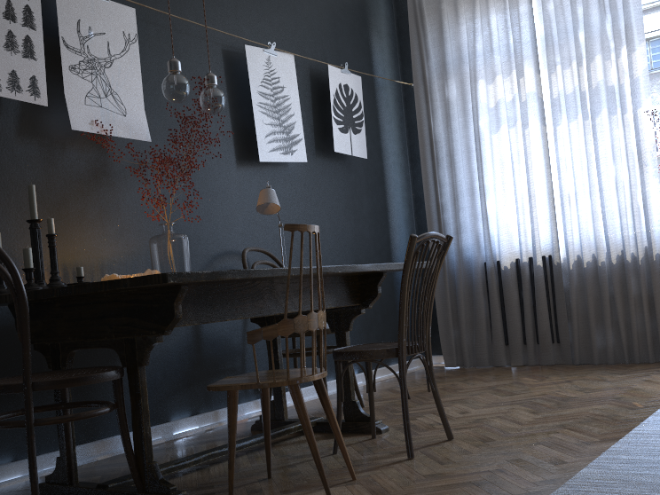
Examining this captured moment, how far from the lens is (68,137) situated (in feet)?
11.4

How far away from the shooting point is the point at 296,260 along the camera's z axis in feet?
15.7

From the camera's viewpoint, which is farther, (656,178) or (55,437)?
(656,178)

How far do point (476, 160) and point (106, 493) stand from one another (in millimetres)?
3818

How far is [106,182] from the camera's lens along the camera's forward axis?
11.9 ft

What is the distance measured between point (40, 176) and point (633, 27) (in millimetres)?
3703

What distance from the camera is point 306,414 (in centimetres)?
239

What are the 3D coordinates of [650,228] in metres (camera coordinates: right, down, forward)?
(1.98, -0.12, 4.93)

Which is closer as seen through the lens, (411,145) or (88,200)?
(88,200)

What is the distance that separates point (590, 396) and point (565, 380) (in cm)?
69

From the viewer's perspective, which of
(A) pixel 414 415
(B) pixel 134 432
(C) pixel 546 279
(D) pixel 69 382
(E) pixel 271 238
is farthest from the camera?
(C) pixel 546 279

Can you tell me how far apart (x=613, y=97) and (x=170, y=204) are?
3.00 meters

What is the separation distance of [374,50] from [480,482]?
4.09m

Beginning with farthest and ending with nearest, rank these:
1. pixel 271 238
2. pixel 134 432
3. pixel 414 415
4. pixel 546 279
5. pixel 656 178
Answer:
pixel 546 279, pixel 656 178, pixel 271 238, pixel 414 415, pixel 134 432

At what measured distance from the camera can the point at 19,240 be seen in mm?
3202

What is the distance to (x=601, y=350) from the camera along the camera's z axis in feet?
16.8

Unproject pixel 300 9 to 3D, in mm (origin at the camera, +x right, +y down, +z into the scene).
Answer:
(-192, -1526, 5114)

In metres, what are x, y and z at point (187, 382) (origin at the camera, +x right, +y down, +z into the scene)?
(-0.71, 0.68, 3.89)

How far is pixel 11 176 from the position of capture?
321 cm

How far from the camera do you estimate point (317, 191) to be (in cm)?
504

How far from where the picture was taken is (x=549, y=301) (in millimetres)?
5352

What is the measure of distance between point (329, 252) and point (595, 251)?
5.67ft

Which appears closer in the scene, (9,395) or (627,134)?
(9,395)
